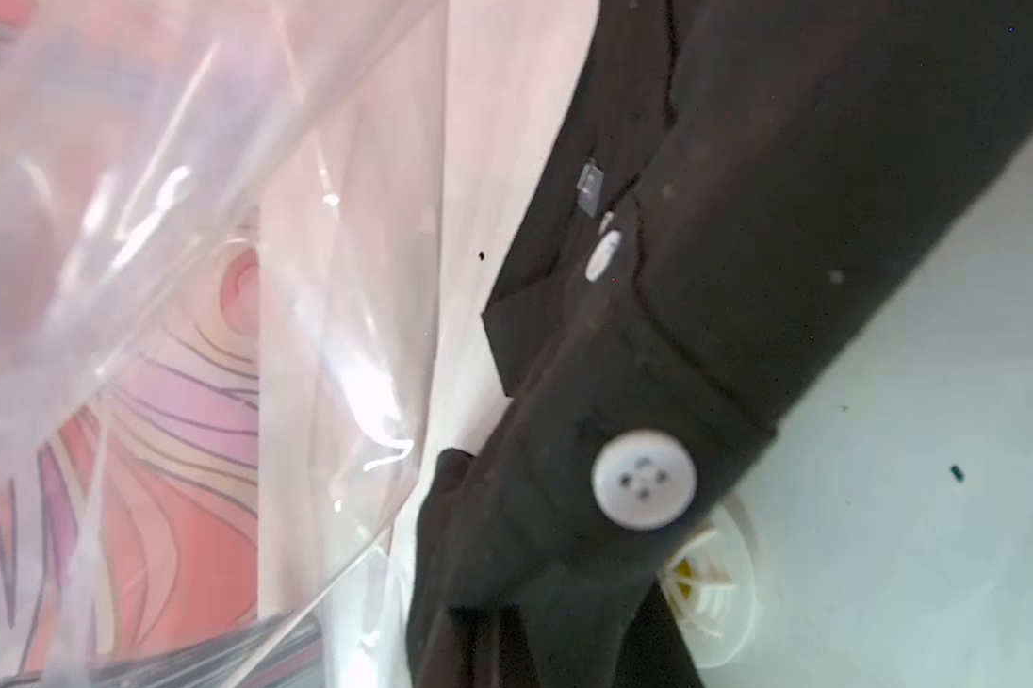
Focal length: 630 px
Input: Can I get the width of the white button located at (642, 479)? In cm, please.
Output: About 1.2 cm.
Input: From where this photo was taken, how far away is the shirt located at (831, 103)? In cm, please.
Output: The depth is 5.7 cm.
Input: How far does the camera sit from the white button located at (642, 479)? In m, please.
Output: Close to 0.070 m.
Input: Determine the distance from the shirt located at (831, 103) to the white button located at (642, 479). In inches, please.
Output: Around 1.6 in, point to point.
